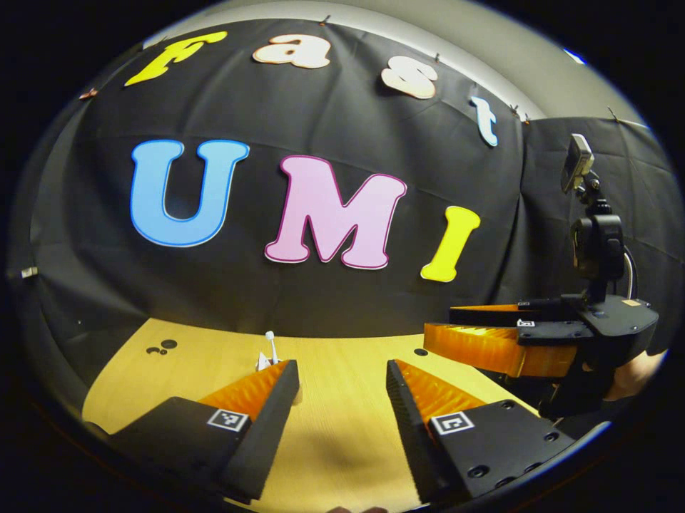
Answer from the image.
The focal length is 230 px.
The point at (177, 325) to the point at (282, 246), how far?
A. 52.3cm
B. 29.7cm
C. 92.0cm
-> A. 52.3cm
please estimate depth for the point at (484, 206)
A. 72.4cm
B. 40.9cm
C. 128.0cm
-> A. 72.4cm
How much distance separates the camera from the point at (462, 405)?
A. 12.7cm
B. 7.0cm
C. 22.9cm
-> B. 7.0cm
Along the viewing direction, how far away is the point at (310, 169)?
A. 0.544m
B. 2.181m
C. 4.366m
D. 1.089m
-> A. 0.544m
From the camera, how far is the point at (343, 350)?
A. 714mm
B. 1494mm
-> A. 714mm
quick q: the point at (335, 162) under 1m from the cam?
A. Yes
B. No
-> A. Yes
